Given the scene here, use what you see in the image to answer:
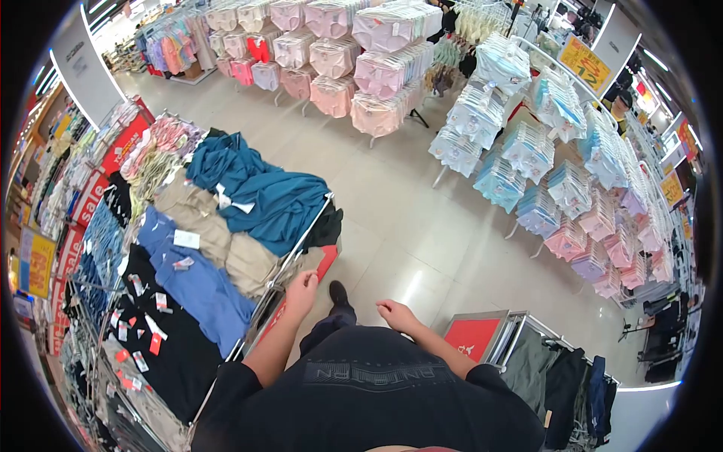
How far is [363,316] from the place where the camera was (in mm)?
1465

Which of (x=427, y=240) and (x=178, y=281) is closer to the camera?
(x=178, y=281)

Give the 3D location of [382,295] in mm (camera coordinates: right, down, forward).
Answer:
(152, 474, 1559)

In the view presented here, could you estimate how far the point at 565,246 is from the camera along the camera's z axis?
1.246 metres

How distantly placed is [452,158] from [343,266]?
42.89 inches

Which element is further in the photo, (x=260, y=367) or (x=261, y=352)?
(x=261, y=352)

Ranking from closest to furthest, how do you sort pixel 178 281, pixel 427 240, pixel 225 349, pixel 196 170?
pixel 225 349 → pixel 178 281 → pixel 196 170 → pixel 427 240

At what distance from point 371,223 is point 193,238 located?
130.5 cm

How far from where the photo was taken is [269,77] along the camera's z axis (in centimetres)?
177.7

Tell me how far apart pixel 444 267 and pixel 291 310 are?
4.583ft

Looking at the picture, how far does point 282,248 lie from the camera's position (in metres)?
0.800

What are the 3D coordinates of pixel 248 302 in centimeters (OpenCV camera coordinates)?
(-38.2, 25.5, 69.1)

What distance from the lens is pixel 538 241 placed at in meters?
1.722

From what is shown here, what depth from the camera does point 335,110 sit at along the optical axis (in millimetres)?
1724

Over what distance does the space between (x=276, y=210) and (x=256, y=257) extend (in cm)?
18.5

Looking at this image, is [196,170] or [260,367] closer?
[260,367]

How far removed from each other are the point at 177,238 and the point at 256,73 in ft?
6.200

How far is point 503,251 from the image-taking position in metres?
1.721

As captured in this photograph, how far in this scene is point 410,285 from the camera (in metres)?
1.603

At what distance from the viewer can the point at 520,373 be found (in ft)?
2.083

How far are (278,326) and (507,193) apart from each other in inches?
59.29

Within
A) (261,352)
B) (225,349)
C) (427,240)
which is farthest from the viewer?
(427,240)

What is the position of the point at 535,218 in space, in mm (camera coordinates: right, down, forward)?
(1225, -67, 1281)
